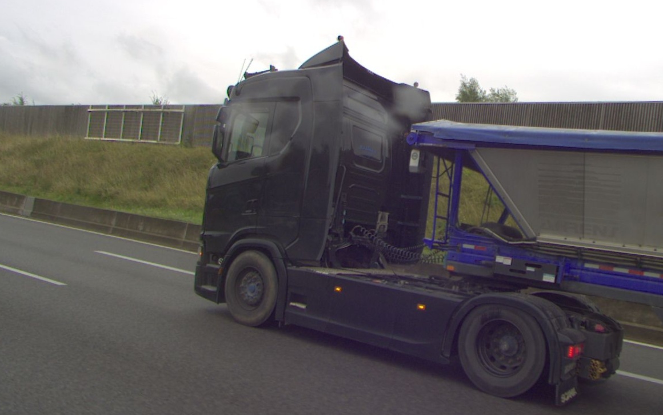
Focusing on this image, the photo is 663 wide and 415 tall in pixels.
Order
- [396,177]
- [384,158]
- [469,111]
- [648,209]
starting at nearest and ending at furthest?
[648,209]
[384,158]
[396,177]
[469,111]

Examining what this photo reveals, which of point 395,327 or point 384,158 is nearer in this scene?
point 395,327

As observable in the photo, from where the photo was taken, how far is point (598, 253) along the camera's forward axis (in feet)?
18.5

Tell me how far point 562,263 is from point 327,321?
9.56 feet

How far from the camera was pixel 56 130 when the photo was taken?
4595 centimetres

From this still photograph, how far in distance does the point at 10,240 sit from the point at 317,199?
12.2 meters

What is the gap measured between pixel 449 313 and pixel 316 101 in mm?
3301

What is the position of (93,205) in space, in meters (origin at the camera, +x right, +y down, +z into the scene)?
(-11.87, -0.05, 30.49)

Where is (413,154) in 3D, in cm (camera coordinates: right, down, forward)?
(102, -62, 695)

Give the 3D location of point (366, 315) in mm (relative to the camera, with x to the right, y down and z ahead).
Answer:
(425, 1234, 6699)

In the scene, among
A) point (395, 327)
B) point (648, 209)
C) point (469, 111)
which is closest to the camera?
point (648, 209)

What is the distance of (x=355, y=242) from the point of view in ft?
22.9

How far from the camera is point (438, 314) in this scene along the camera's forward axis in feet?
20.0

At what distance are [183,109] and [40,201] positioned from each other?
10.6m

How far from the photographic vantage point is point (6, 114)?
2020 inches

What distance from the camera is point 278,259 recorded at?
7.69m

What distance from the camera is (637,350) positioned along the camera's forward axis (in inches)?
196

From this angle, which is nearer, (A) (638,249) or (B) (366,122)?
(A) (638,249)

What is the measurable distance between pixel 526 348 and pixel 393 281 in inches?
78.0

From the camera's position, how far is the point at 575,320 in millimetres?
5246

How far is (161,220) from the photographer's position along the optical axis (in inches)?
892

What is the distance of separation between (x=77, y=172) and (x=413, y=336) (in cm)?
3326

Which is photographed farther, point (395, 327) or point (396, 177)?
point (396, 177)
